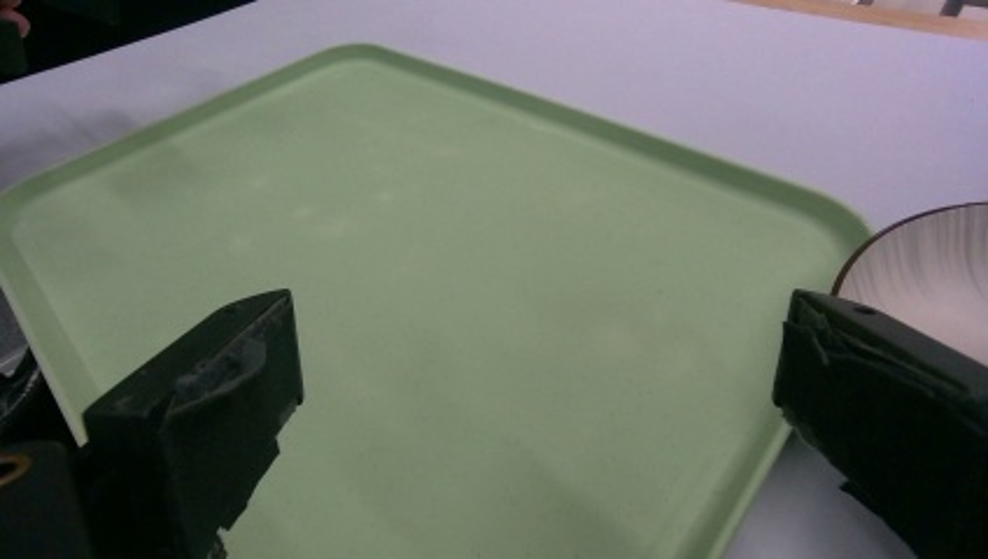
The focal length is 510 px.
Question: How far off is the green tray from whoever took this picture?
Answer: The green tray sits about 0.196 m away.

